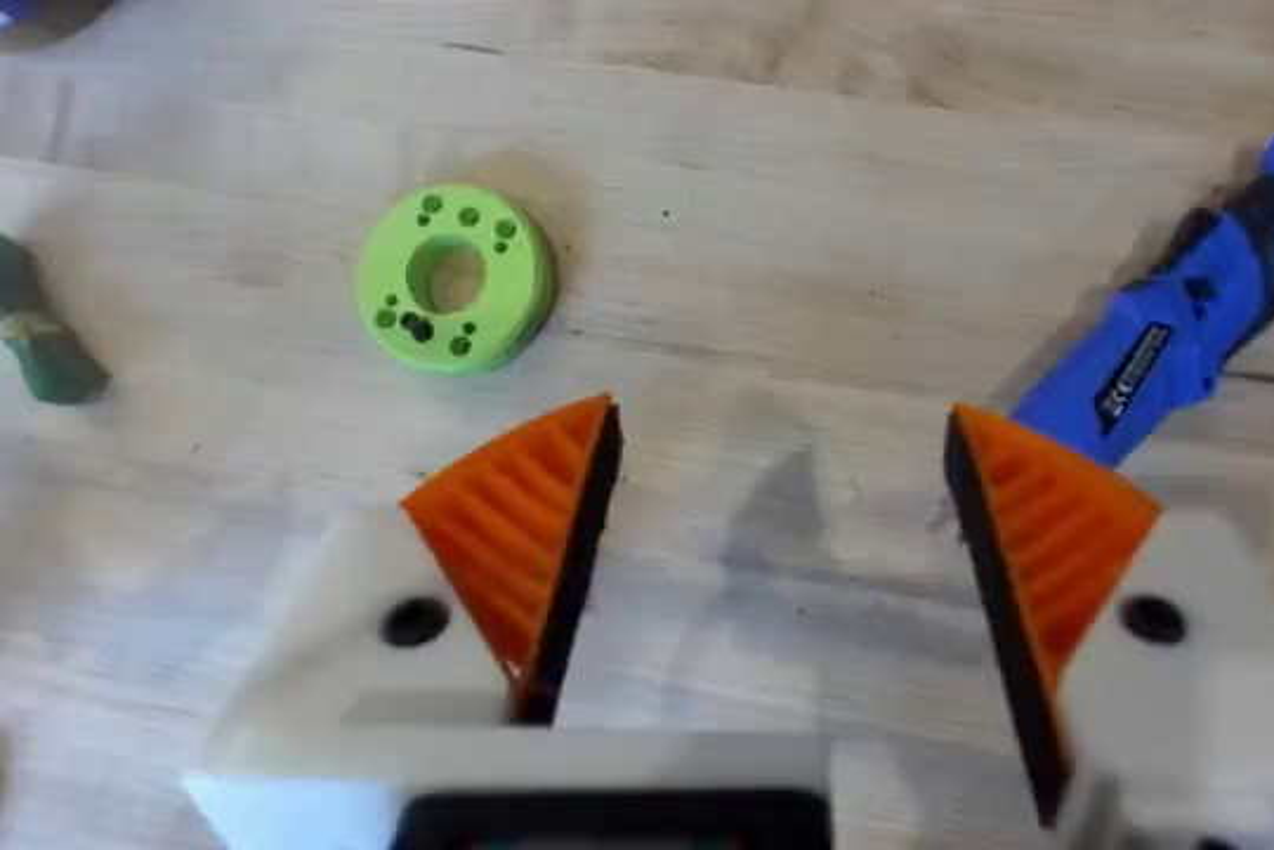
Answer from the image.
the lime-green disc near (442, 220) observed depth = 15.7 inches
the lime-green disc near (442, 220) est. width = 3.5 inches
